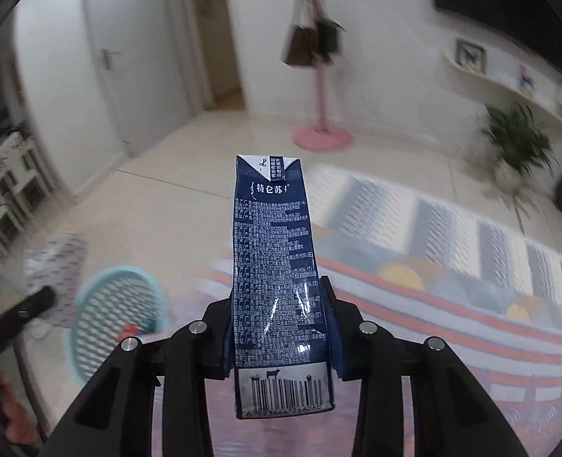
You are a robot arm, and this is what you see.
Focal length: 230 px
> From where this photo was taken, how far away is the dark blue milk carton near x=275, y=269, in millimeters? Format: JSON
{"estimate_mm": 99}
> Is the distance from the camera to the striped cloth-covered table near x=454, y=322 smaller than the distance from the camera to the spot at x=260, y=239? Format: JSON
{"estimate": false}
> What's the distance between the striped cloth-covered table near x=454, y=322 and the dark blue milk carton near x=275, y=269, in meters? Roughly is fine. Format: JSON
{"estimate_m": 0.23}
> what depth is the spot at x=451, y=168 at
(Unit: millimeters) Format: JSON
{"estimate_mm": 1067}
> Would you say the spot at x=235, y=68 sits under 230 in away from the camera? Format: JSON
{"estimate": true}
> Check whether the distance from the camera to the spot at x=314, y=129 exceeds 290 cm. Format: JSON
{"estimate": false}
